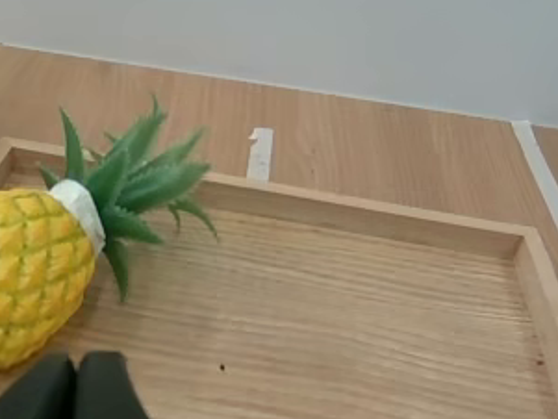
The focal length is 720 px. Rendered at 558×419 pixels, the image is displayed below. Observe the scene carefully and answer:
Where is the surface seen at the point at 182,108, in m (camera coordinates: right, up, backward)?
(-0.061, 0.063, -0.445)

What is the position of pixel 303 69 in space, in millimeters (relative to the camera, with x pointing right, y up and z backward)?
(14, 92, -481)

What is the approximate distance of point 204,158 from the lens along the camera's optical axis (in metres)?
0.404

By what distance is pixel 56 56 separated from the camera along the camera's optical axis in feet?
1.556

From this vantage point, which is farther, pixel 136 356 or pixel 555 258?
pixel 555 258

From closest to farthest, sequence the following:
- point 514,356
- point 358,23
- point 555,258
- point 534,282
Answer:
1. point 514,356
2. point 534,282
3. point 555,258
4. point 358,23

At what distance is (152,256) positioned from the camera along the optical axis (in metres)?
0.318

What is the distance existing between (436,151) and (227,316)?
206 mm

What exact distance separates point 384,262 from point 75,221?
0.151 metres

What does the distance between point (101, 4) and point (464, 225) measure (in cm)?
26.7

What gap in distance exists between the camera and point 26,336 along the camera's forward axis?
0.229 metres

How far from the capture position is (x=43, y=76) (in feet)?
1.477

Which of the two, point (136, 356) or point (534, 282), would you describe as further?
point (534, 282)

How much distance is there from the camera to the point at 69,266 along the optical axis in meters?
0.243

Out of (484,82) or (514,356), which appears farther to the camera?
(484,82)

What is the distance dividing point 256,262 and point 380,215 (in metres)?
0.065

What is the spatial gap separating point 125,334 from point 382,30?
27.4cm

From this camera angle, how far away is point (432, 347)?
0.305 m

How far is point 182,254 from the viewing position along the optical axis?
1.054 ft

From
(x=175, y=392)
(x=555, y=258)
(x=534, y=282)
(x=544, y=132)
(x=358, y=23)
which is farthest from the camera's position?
(x=544, y=132)

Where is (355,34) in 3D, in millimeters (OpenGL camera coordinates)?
(46, 111, -464)

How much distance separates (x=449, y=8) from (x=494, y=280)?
0.187 meters

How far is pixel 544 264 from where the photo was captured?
13.24 inches
